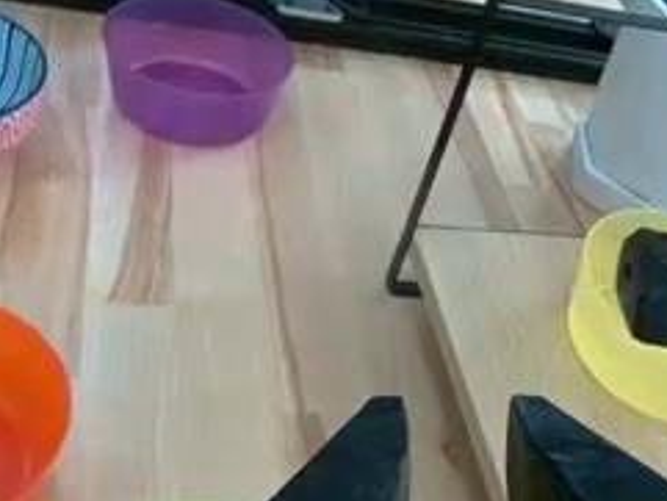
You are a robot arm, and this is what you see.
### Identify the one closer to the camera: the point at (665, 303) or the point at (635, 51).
the point at (665, 303)

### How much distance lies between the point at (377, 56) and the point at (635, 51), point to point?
about 20.9 centimetres

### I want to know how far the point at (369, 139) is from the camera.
about 61.1 centimetres

